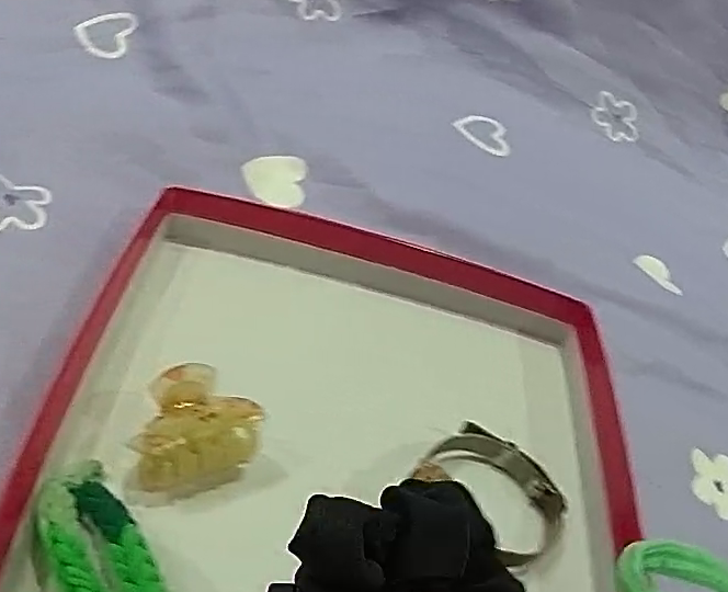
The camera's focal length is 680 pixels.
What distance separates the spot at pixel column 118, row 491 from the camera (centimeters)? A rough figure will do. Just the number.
21

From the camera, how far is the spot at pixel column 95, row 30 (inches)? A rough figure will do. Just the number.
15

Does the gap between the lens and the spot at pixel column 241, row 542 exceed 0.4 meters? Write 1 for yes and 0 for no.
0

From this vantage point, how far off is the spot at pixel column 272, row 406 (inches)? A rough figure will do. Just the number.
10

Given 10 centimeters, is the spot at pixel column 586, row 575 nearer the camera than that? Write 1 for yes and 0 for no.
0

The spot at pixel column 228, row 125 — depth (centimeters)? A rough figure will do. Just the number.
37

